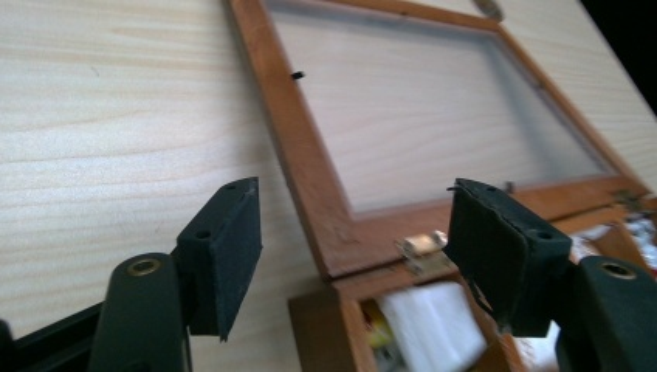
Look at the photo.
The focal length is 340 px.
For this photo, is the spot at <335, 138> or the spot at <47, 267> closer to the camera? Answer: the spot at <47, 267>
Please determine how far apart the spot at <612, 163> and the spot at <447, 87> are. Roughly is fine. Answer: ~128 mm
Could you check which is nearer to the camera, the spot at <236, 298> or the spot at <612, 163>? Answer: the spot at <236, 298>
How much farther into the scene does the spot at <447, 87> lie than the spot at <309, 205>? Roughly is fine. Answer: ~142 mm
